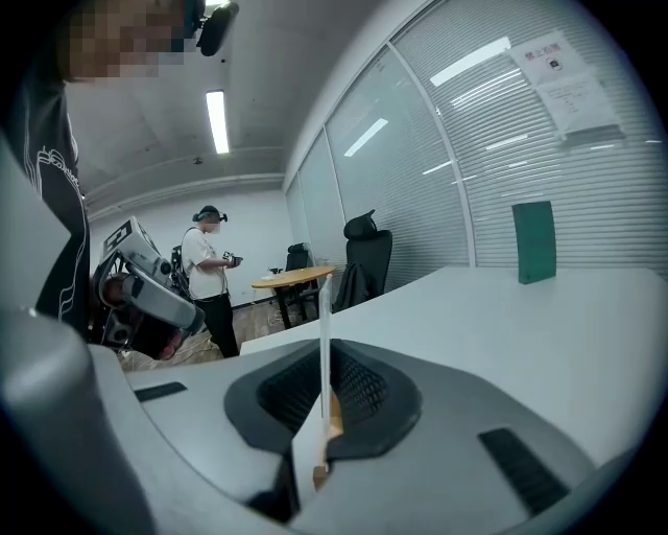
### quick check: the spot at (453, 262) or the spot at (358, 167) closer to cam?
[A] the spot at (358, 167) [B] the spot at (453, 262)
B

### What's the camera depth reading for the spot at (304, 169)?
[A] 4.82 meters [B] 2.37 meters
B

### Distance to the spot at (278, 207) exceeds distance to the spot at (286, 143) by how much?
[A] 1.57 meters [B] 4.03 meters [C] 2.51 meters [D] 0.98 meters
D

